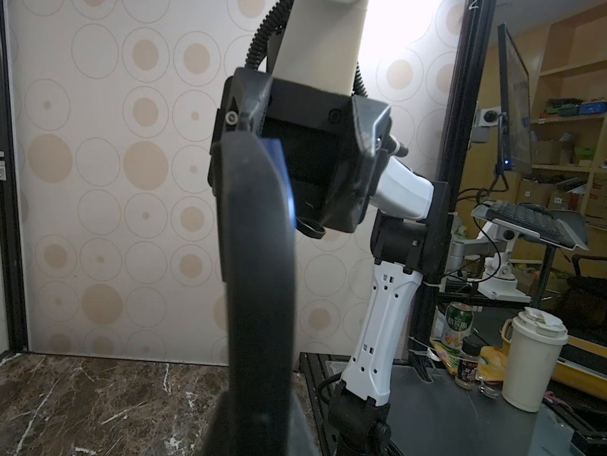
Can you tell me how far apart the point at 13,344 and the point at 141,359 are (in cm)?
31.7

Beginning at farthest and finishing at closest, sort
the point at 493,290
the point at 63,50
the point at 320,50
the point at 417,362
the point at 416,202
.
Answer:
the point at 493,290 > the point at 417,362 > the point at 63,50 > the point at 416,202 > the point at 320,50

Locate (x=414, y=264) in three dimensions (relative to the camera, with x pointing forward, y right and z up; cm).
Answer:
(50.7, 15.7, -5.0)

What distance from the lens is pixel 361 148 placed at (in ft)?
0.483

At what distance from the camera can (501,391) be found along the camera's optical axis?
33.08 inches

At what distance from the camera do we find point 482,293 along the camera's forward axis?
1.379 meters

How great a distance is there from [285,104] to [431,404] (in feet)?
2.515

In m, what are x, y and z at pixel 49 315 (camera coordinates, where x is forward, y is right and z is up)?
(0.735, -0.650, -0.210)

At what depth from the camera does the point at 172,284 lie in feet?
2.528

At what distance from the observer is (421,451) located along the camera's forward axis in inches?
24.89

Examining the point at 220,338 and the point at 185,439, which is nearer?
the point at 185,439

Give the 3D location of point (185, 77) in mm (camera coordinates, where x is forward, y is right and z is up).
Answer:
(677, -264, 313)

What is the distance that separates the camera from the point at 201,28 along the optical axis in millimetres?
662

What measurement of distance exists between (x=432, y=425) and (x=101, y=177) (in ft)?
2.851

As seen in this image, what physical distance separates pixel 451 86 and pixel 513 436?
685mm

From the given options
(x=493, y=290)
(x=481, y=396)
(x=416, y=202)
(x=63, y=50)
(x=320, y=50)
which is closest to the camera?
(x=320, y=50)

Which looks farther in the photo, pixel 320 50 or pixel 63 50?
pixel 63 50

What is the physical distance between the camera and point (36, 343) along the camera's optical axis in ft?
2.436

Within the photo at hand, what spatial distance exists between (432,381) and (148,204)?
0.785 metres

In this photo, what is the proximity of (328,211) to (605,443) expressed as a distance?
851 mm

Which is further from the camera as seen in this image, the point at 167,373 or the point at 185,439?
the point at 167,373

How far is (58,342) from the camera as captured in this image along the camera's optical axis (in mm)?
753

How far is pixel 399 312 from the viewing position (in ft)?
1.702
